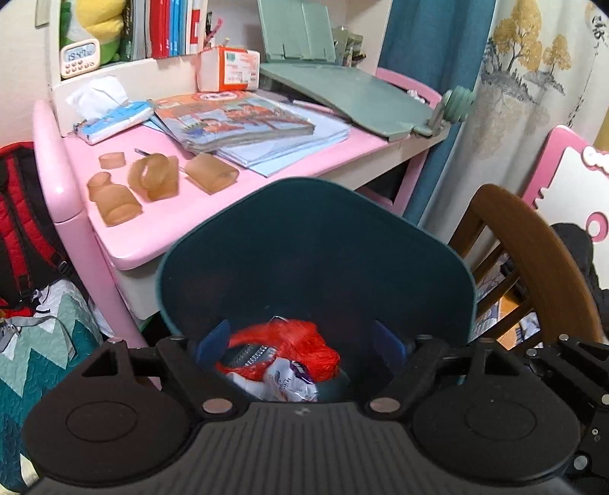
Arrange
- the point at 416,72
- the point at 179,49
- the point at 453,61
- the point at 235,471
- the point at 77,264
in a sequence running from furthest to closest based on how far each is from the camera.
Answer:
1. the point at 416,72
2. the point at 453,61
3. the point at 179,49
4. the point at 77,264
5. the point at 235,471

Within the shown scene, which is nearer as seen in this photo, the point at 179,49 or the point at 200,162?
the point at 200,162

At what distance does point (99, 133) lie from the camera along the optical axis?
309mm

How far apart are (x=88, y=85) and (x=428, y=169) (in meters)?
1.188

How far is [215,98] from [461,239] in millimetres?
506

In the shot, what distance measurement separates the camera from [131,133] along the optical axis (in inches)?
13.53

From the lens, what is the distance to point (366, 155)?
0.421 meters

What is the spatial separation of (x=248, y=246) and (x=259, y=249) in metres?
0.022

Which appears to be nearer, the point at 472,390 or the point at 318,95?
the point at 472,390

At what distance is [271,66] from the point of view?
1.893 feet

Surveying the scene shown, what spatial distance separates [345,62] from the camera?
925mm

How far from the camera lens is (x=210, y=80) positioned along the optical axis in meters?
0.460

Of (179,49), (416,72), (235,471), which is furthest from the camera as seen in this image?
(416,72)

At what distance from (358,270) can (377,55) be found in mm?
1062

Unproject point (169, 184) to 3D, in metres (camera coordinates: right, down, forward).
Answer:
(-0.121, -0.062, 0.235)

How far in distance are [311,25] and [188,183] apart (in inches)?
30.61

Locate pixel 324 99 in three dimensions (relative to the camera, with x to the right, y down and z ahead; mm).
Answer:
(44, -295, 493)

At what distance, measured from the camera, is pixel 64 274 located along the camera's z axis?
0.529 meters

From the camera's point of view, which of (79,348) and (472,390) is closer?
(472,390)

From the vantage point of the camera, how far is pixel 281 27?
0.608 metres

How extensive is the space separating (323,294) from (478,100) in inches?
39.64

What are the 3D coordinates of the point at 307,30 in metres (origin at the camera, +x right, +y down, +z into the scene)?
(0.017, -0.676, 0.676)

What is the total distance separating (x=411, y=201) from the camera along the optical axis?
4.023ft
